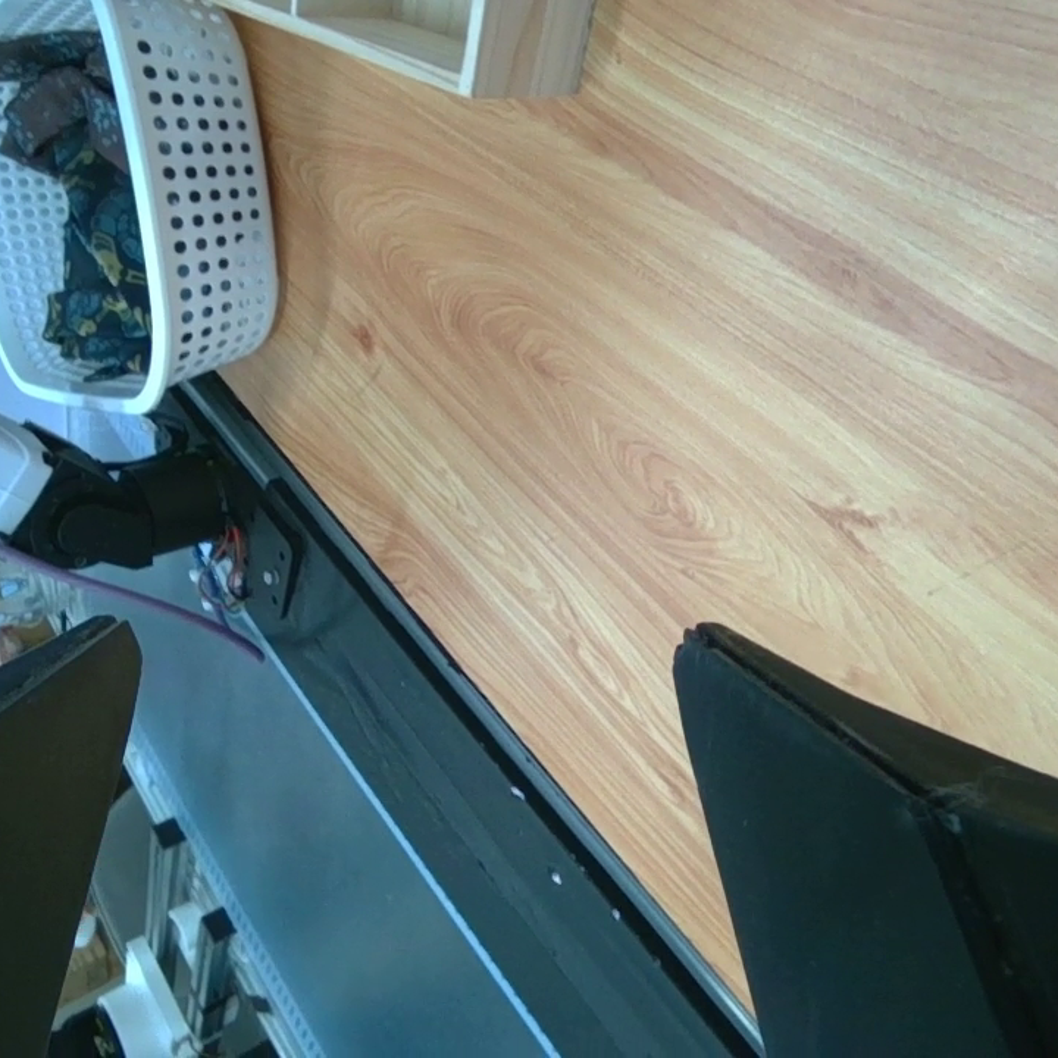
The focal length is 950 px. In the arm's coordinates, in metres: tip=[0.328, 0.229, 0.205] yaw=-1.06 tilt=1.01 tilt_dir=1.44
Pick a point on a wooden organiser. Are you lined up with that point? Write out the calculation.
Wooden organiser: at (478, 46)
Where the gripper would land if it went straight down: (957, 438)
Offset right in the image ~ -0.142 m
Offset up in the image ~ 0.107 m
Image right, in the arm's axes = (cos(yaw), sin(yaw)) = (cos(-1.06), sin(-1.06)) = (0.489, -0.872)
Image up, in the arm's axes = (-sin(yaw), cos(yaw)) = (0.872, 0.489)
Move = offset right * image right + offset up * image up = -0.142 * (0.489, -0.872) + 0.107 * (0.872, 0.489) = (0.024, 0.176) m
New position = tip + move = (0.328, 0.229) + (0.024, 0.176) = (0.352, 0.405) m
Distance to move = sqrt(0.024**2 + 0.176**2) = 0.178 m
Lined up (within 0.02 m)? 0.178 >= 0.02, so no
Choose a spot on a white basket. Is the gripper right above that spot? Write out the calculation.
White basket: at (177, 56)
Where the gripper would land if it went straight down: (957, 438)
Offset right in the image ~ -0.368 m
Offset up in the image ~ 0.127 m
Image right, in the arm's axes = (cos(yaw), sin(yaw)) = (cos(-1.06), sin(-1.06)) = (0.489, -0.872)
Image up, in the arm's axes = (-sin(yaw), cos(yaw)) = (0.872, 0.489)
Move = offset right * image right + offset up * image up = -0.368 * (0.489, -0.872) + 0.127 * (0.872, 0.489) = (-0.069, 0.383) m
New position = tip + move = (0.328, 0.229) + (-0.069, 0.383) = (0.259, 0.612) m
Distance to move = sqrt((-0.069)**2 + 0.383**2) = 0.389 m
Lined up (within 0.02 m)? 0.389 >= 0.02, so no
